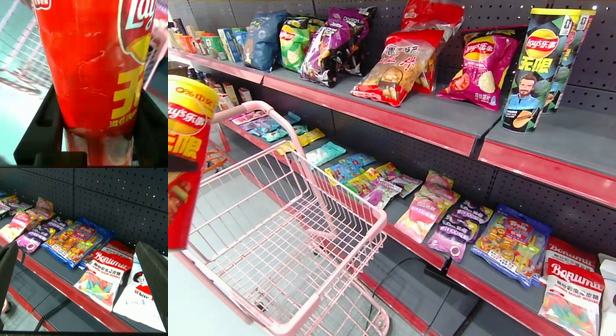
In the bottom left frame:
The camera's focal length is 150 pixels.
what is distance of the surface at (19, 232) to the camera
624 mm

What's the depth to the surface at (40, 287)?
896 mm

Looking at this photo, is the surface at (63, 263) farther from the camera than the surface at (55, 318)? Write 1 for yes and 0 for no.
0

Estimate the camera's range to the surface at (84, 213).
680 mm

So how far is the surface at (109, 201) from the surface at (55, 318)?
623 mm

